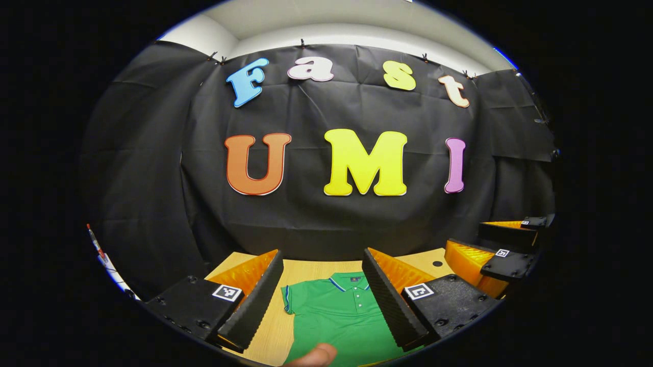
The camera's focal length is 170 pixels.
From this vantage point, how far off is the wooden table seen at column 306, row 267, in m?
0.604 m
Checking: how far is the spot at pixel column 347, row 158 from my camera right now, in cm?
64.7 cm
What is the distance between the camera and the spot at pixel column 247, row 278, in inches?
3.4 in
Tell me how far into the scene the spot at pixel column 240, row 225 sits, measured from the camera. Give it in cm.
66.7 cm
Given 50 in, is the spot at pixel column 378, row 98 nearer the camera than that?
yep
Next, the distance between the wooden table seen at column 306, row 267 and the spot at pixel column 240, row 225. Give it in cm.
36.8 cm
